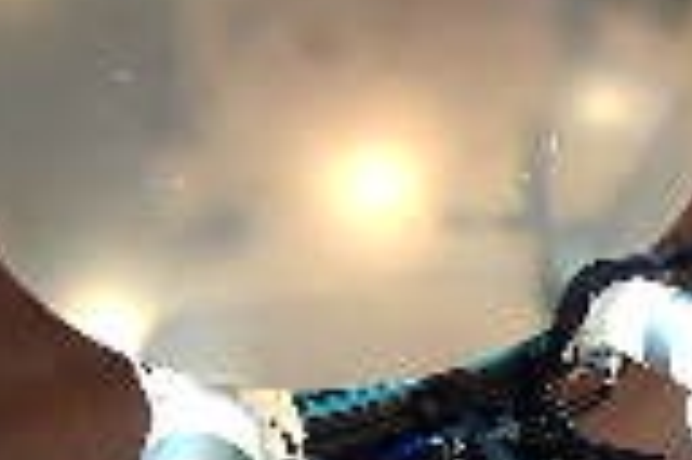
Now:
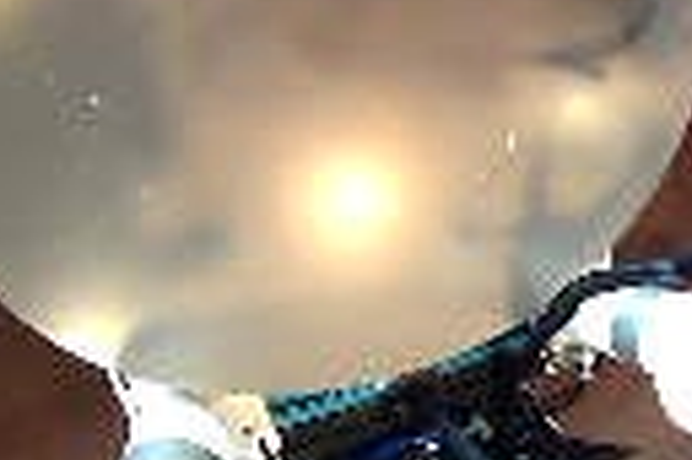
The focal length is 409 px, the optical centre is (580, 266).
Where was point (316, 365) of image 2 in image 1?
[348, 366]
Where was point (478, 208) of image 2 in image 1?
[513, 203]
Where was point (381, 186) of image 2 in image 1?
[411, 173]
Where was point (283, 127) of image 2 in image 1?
[315, 112]
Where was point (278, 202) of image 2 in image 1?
[307, 191]
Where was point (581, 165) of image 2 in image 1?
[618, 161]
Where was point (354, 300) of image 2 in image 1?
[382, 293]
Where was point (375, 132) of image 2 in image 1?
[410, 121]
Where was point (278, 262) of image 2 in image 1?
[305, 252]
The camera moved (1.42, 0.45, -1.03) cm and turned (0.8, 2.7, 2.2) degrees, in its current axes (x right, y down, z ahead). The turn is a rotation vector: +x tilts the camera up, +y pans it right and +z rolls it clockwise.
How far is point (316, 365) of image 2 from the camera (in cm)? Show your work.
In image 1: (348, 366)
Lens distortion: too large to triangulate
Depth by eye ≈ 28.8 cm
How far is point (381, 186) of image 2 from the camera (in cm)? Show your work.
In image 1: (411, 173)
Lens distortion: too large to triangulate
Depth by eye ≈ 29.8 cm
